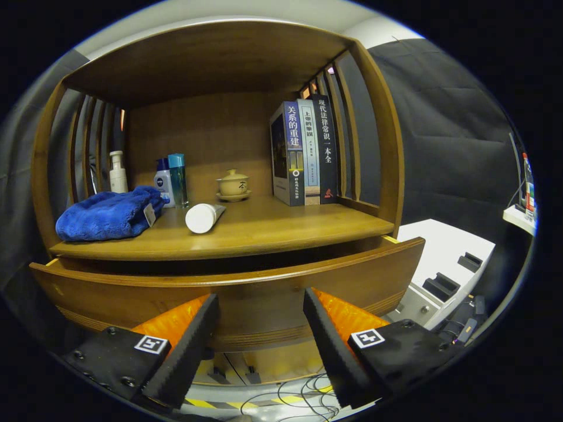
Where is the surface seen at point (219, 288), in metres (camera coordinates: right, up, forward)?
(-0.044, -0.065, 0.123)

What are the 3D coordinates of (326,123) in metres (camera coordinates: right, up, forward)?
(0.101, 0.210, 0.361)

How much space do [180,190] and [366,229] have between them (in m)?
0.417

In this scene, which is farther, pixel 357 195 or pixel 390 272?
pixel 357 195

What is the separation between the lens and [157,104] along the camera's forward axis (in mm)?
427

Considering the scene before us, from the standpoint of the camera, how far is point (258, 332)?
0.141 m

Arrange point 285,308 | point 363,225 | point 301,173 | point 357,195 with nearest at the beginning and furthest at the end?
point 285,308, point 363,225, point 357,195, point 301,173

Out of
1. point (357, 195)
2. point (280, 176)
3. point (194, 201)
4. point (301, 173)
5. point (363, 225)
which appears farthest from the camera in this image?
point (194, 201)

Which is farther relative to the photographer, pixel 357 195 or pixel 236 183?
pixel 236 183

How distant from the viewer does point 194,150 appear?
0.501m

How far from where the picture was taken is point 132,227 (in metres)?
0.217

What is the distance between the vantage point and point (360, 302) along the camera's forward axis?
0.532 ft

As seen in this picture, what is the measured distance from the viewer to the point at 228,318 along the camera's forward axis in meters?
0.131

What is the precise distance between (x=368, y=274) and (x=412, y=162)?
46.10 inches

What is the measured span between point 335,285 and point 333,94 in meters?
0.418

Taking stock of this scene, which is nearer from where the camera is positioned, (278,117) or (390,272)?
(390,272)

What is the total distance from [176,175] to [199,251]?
0.314 m

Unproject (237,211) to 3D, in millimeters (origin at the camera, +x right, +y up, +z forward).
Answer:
(-86, 0, 368)

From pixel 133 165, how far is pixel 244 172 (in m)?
0.369

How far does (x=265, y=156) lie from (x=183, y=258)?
17.54 inches

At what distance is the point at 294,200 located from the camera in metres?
0.392

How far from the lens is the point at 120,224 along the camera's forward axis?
19.6cm

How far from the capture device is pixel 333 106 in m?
0.345
